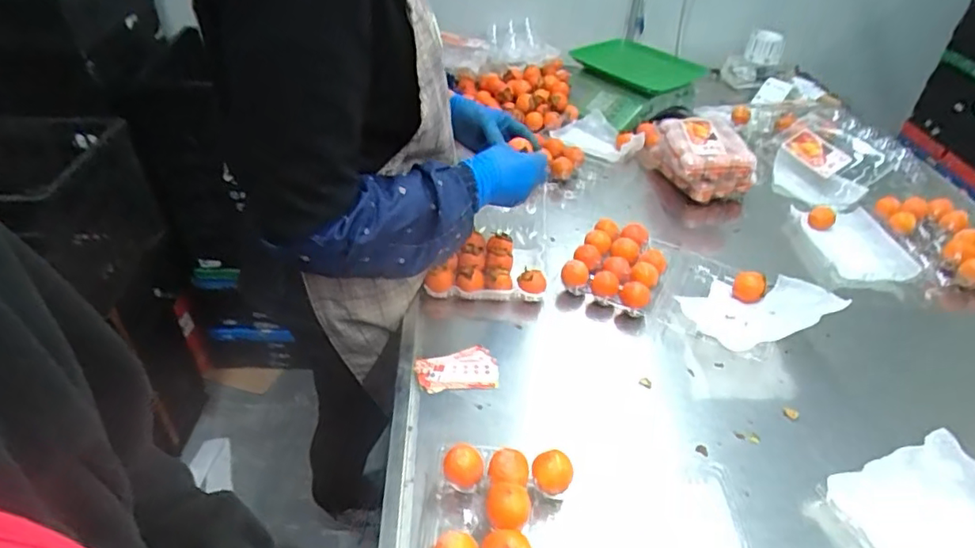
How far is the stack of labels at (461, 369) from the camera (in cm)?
74.4
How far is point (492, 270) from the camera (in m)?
0.867
